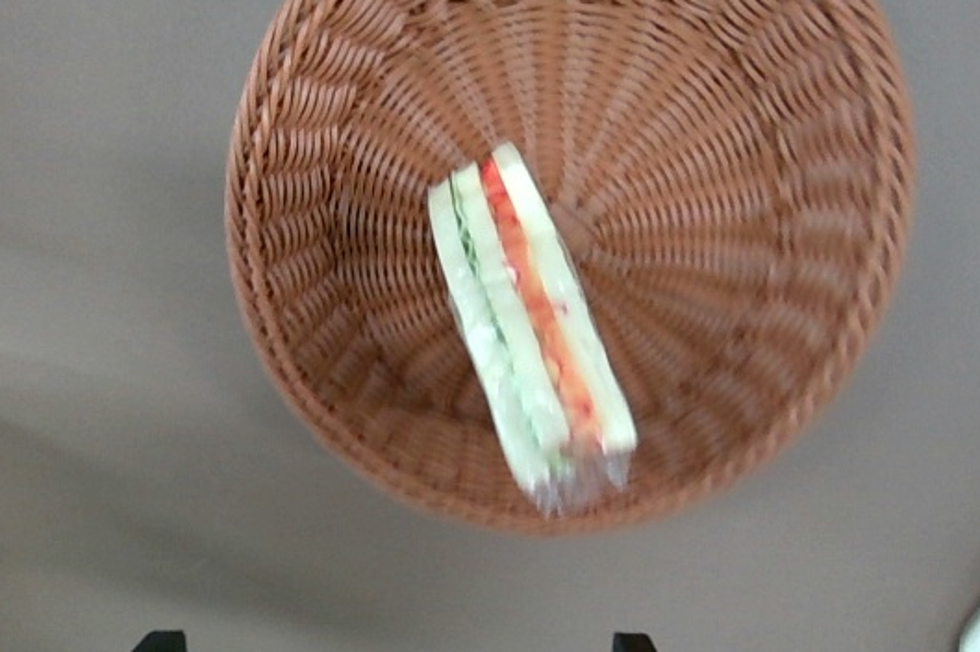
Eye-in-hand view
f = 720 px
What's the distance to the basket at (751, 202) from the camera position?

343 millimeters

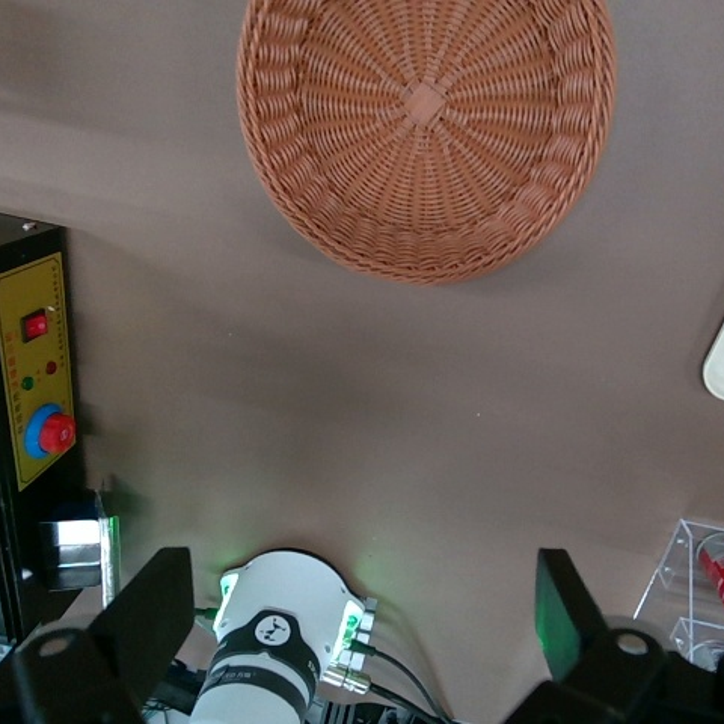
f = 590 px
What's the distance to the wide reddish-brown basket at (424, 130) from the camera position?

504 millimeters

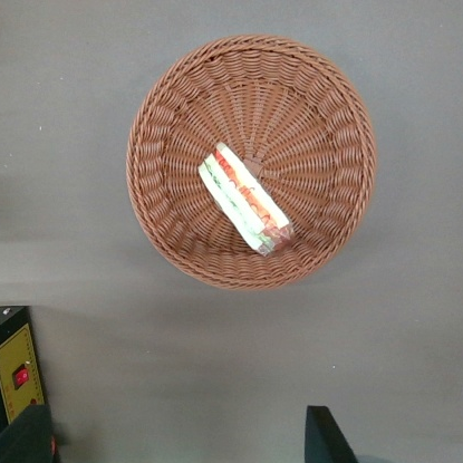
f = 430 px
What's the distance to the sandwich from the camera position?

485 millimeters

